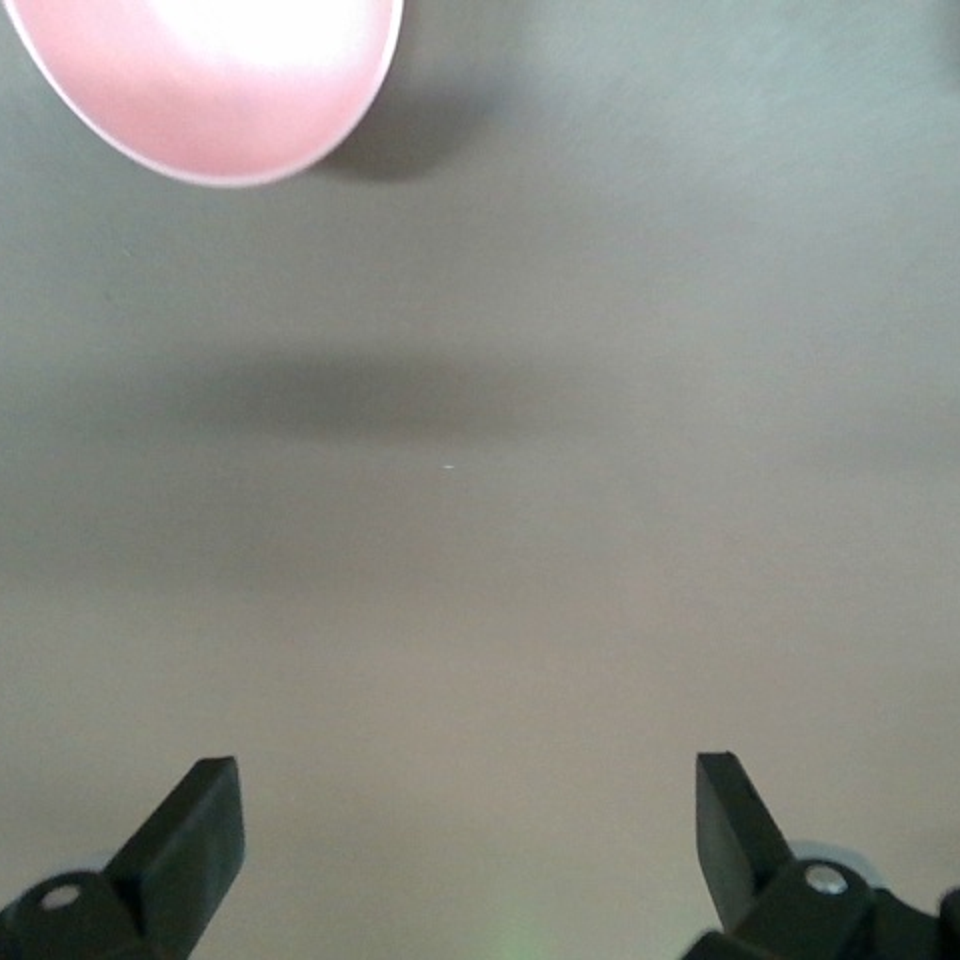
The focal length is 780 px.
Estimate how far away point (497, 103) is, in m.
0.314
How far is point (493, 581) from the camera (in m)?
0.417
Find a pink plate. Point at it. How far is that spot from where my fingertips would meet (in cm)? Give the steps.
Where the fingertips would meet: at (472, 765), depth ~ 16.4 cm
Pink plate: at (213, 91), depth ~ 30.6 cm
Forward = object depth - fingertip depth = 30.6 - 16.4 = 14.2 cm
Right of the fingertips ~ -11.3 cm
Down from the fingertips ~ -21.6 cm
Distance = sqrt(forward**2 + right**2 + down**2) = sqrt(14.2**2 + (-11.3)**2 + (-21.6)**2) = 28.2 cm
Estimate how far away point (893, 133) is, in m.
0.307
